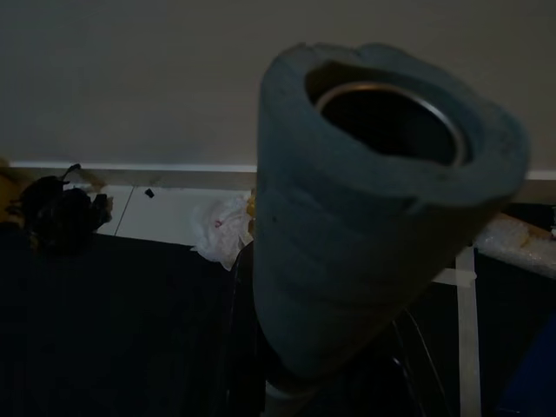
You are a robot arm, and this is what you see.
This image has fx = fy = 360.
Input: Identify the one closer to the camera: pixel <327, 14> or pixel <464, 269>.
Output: Pixel <327, 14>.
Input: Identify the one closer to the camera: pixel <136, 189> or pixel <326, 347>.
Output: Pixel <326, 347>.
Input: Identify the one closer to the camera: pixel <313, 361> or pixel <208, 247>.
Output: Pixel <313, 361>.
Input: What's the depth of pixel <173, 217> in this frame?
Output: 0.784 m.
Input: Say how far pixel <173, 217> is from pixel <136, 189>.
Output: 0.141 m.
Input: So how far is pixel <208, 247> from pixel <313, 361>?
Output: 0.631 m.
